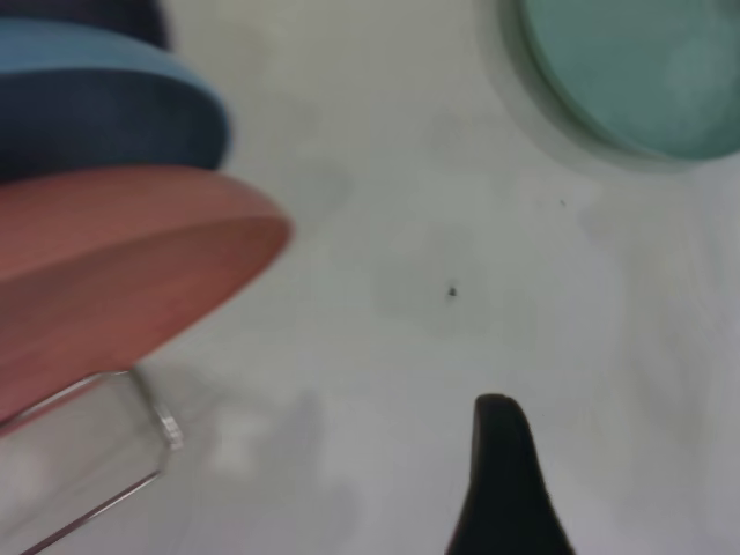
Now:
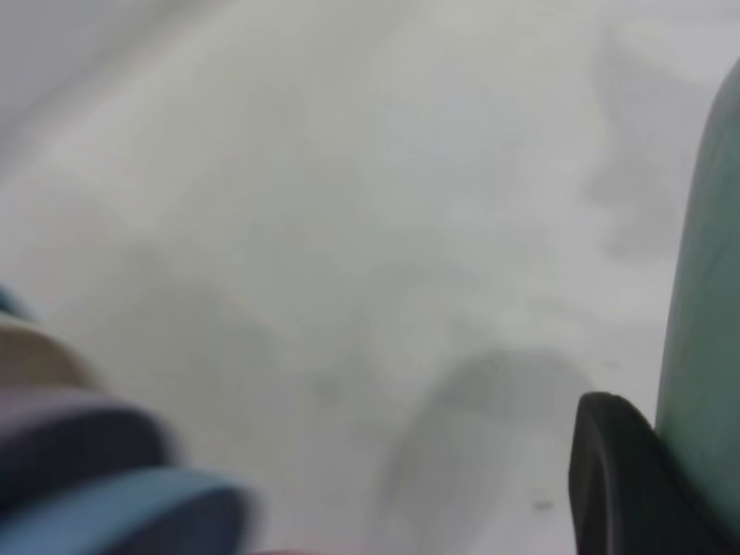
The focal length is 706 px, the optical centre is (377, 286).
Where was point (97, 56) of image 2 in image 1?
out of view
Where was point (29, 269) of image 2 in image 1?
out of view
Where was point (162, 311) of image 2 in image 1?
out of view
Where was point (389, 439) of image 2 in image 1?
[346, 199]
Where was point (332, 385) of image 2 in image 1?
[310, 129]
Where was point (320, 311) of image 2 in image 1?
[322, 54]
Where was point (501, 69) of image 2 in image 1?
out of view
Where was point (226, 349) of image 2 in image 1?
[218, 51]
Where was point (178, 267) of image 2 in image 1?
out of view
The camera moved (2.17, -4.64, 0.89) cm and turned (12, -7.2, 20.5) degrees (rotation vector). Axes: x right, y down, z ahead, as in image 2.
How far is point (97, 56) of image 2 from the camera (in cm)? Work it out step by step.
Match in image 1: out of view, so can't triangulate
Depth by eye: about 42.5 cm
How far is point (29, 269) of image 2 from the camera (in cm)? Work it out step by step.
Match in image 1: out of view, so can't triangulate
Depth by eye: about 36.3 cm
